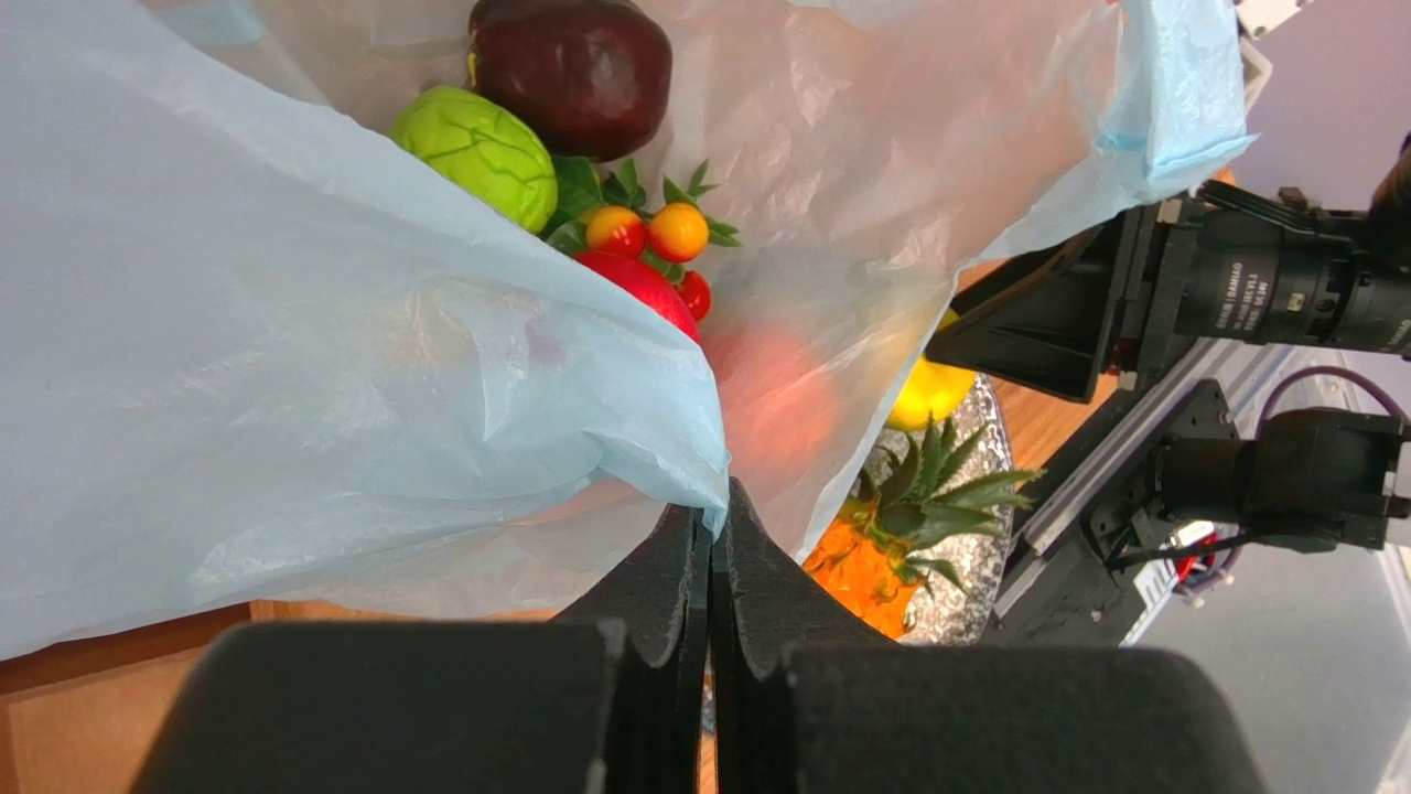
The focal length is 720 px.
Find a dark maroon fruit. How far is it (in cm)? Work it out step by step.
Pixel: (570, 56)
Edge pixels: (470, 81), (669, 81)
Size in the image = 669 − 470 = 199 px
Actual size ≈ 8.3 cm
Depth = focal length × actual size ÷ size in the image = 720 × 8.3 ÷ 199 = 30.0 cm
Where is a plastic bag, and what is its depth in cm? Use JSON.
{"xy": [325, 378], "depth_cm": 15.7}
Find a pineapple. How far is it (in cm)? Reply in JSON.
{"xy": [869, 566], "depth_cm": 30.1}
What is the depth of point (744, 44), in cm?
35.2
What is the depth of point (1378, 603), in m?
0.71
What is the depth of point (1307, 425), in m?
0.45
